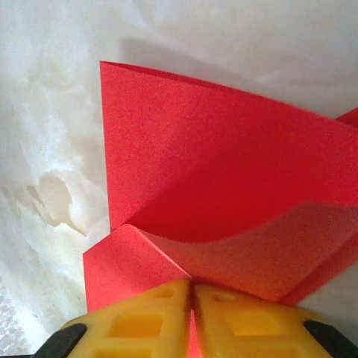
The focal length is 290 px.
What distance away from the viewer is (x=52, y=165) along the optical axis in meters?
0.125

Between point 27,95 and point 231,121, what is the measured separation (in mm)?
93

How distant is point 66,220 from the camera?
0.133 m

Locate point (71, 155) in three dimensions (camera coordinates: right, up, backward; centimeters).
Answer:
(-4.0, 0.9, -11.3)

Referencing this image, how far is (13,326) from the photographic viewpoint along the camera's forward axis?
279 mm

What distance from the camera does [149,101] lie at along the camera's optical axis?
7.4 cm

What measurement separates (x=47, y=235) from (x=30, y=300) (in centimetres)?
9.2

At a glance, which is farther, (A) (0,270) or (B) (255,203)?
(A) (0,270)

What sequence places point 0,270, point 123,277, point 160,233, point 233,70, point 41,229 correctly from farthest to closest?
1. point 0,270
2. point 41,229
3. point 123,277
4. point 160,233
5. point 233,70

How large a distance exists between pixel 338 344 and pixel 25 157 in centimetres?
13.9

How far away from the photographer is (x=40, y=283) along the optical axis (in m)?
0.189

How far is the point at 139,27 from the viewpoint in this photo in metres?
0.072

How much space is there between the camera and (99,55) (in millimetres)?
85

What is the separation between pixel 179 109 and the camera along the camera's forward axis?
69 mm

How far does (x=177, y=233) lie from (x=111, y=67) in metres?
0.048

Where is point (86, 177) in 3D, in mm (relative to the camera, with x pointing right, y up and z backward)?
(-34, 1, -111)

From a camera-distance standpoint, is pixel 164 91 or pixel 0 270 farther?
pixel 0 270

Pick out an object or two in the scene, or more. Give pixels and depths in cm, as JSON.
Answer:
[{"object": "paper", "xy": [248, 172], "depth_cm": 6.3}]
